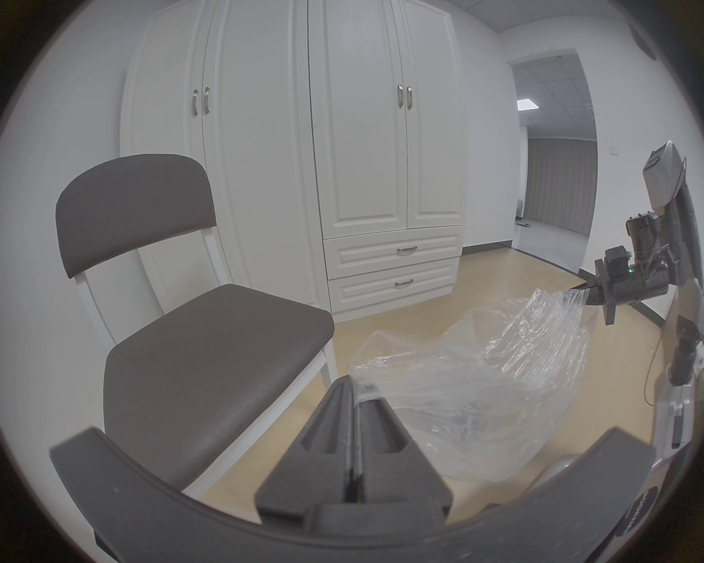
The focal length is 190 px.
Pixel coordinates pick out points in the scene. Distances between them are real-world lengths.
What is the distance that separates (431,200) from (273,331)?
0.89 metres

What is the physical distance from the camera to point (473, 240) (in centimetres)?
175.1

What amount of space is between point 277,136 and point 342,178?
0.29 meters

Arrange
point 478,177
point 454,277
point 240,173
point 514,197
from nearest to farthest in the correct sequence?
point 240,173 < point 454,277 < point 478,177 < point 514,197

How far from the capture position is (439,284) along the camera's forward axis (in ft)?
3.51

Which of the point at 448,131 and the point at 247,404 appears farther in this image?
the point at 448,131

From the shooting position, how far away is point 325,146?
60.9 centimetres

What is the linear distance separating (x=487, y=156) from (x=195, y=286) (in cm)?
243.5

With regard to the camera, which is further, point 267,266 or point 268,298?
point 267,266

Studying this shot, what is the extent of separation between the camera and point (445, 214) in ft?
2.91

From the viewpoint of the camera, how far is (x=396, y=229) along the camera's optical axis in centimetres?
84.0

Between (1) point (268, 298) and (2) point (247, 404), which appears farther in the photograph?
(1) point (268, 298)

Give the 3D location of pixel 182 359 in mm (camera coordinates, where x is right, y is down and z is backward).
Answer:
(-249, 115, -210)

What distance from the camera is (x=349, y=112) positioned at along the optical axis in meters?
0.57

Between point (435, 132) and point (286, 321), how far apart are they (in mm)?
987

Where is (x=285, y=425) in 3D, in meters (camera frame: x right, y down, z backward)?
(-0.209, 0.456, -0.498)

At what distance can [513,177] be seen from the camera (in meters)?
1.58

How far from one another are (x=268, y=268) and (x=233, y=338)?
0.53 m

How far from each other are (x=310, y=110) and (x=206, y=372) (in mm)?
814

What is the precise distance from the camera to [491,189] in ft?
5.11

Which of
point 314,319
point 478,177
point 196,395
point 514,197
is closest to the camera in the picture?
point 196,395

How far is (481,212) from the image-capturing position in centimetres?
163.7

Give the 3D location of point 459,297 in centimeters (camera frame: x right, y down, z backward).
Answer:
(68.9, 9.4, -110.1)
